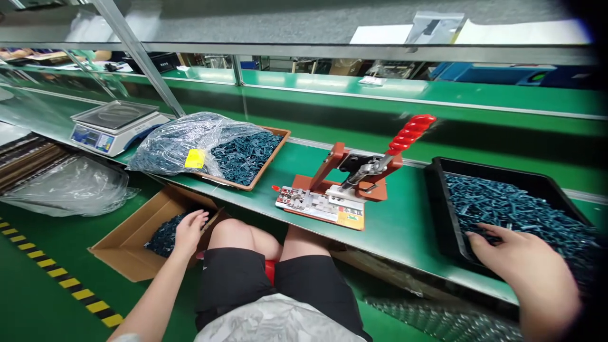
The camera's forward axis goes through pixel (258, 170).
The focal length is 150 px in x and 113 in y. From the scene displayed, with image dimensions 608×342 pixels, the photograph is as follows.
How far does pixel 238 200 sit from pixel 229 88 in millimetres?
1180

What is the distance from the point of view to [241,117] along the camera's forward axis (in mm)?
1419

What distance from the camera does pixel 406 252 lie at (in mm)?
359

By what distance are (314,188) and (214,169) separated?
306mm

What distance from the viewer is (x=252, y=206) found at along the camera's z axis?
458 mm

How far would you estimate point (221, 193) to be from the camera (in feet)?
1.61

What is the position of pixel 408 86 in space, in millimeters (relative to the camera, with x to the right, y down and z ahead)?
(1083, -812, 1075)

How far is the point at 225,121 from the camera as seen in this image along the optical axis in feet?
1.79

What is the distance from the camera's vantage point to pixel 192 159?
1.544 ft

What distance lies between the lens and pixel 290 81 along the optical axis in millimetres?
3146

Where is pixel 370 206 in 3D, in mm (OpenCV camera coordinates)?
(345, 144, 460)

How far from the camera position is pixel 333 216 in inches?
15.38

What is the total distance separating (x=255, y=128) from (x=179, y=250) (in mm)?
551

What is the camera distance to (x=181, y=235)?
0.39 meters

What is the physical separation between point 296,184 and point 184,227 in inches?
14.12

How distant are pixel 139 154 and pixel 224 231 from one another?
46.4 cm

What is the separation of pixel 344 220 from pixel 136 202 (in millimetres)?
1601

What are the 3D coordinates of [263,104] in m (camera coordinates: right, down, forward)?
(0.033, -0.767, 1.289)
